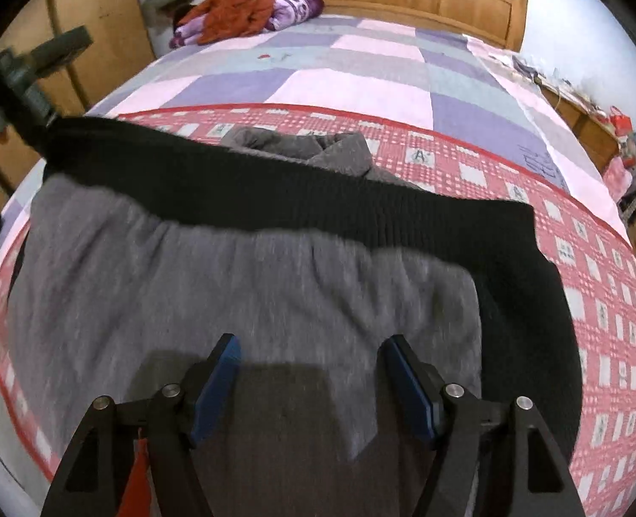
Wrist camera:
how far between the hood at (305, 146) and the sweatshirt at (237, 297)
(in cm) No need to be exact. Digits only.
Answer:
19
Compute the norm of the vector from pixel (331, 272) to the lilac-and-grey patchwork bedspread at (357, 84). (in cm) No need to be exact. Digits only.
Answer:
49
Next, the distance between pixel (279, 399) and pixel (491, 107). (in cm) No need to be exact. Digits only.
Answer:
71
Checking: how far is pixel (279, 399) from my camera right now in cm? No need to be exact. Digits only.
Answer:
10
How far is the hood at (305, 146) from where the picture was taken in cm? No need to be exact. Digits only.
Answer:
26
